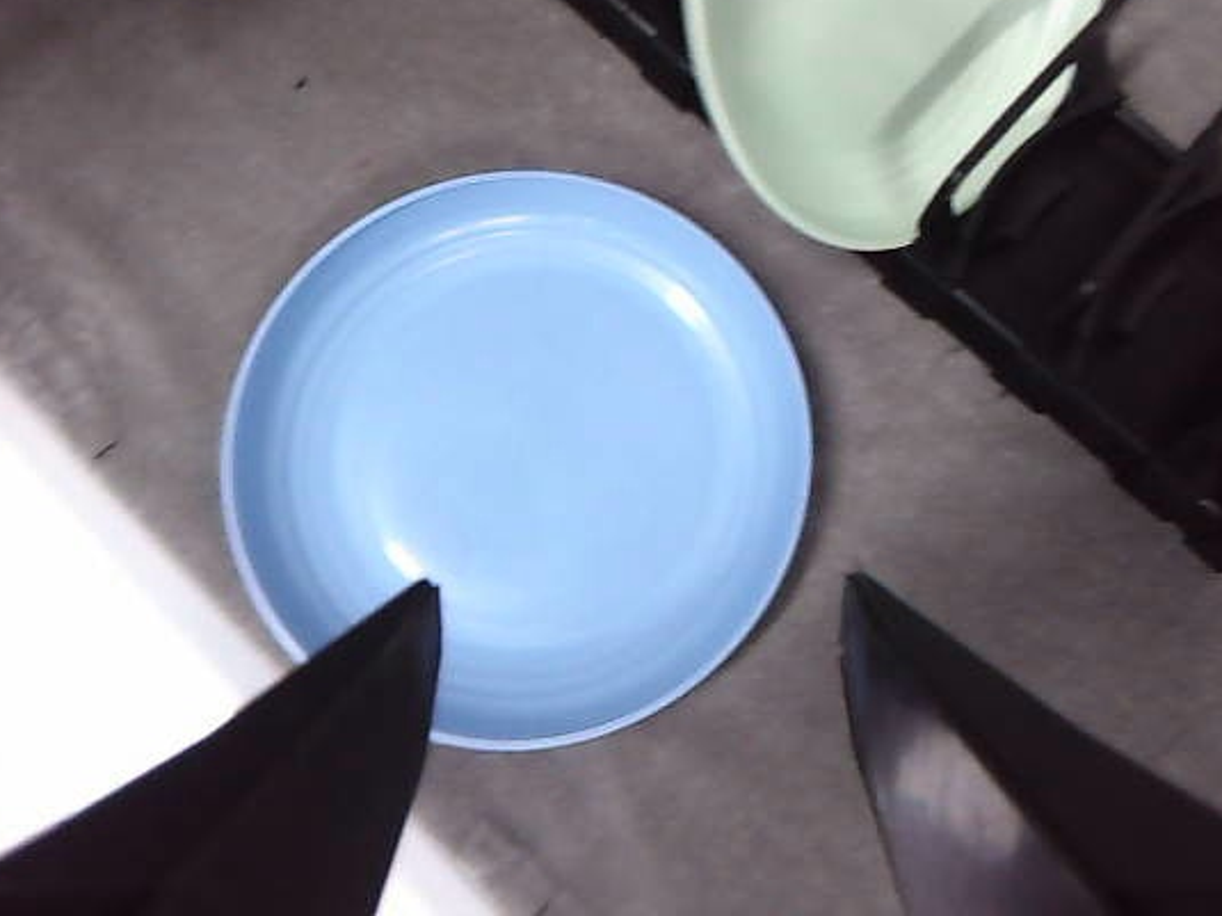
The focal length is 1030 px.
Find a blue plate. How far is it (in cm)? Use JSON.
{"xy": [519, 448], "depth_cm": 37.3}
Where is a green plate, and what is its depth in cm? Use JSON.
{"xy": [885, 12], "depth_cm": 37.6}
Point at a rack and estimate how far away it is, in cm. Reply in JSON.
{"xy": [1124, 309], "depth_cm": 39.0}
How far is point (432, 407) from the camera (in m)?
0.375
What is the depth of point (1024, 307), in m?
0.395
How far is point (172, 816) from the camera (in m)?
0.075
